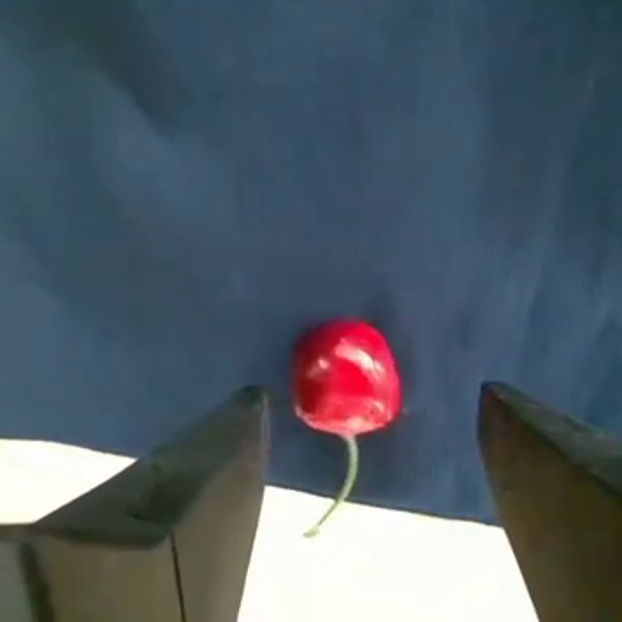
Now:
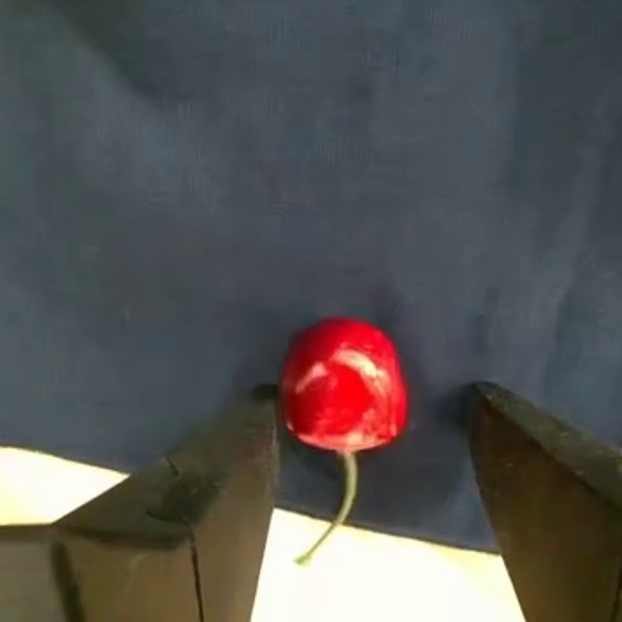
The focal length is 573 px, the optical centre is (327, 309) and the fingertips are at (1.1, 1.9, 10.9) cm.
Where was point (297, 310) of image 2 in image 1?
[299, 310]
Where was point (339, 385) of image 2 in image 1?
[341, 377]
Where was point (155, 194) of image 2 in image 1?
[168, 206]
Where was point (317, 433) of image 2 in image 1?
[321, 419]
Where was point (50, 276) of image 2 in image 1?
[74, 283]
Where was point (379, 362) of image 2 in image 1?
[376, 356]
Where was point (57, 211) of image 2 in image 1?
[80, 224]
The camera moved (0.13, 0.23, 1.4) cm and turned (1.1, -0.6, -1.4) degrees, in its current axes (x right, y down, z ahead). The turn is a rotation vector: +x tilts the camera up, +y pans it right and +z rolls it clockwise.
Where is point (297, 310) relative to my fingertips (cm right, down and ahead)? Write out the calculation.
Same point in image 1: (299, 310)
Lens distortion: small
Corrected for the turn = (299, 310) rotated by (-1.1, 0.6, 1.4) degrees = (305, 320)
Shift in y = 320 - 310 = 10 px
Pixels from centre = 320 - 309 = 11 px
Depth = (focal length · move down - pixels from centre · move ahead) / shift = (573 · 0.23 - 11 · 1.4) / 10 = (131.79 - 15.4) / 10 = 116.39 / 10 = 11.6 cm
Right of the camera = (x - centre x) · depth / focal length = (297 - 327) · 11.6 / 573 = -0.6 cm
Down from the camera = (y - centre y) · depth / focal length = (310 - 309) · 11.6 / 573 = 0.0 cm
Offset = (right, down, depth) - fingertips = (-0.6, 0.0, 11.6) - (1.1, 1.9, 10.9) = (-1.7, -1.9, 0.7) cm
Between the fingers? maybe
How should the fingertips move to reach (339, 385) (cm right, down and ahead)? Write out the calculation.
Same point in image 1: (341, 377)
Lens distortion: small
Corrected for the turn = (341, 377) rotated by (-1.1, 0.6, 1.4) degrees = (345, 389)
Shift in x = 345 - 339 = 6 px, too small to triangulate
Estimated depth ≈ 9.8 cm
Right of the camera = (x - centre x) · depth / focal length = (339 - 327) · 9.8 / 573 = 0.2 cm
Down from the camera = (y - centre y) · depth / focal length = (385 - 309) · 9.8 / 573 = 1.3 cm
Offset = (right, down, depth) - fingertips = (0.2, 1.3, 9.8) - (1.1, 1.9, 10.9) = (-0.9, -0.6, -1.1) cm
Between the fingers? yes
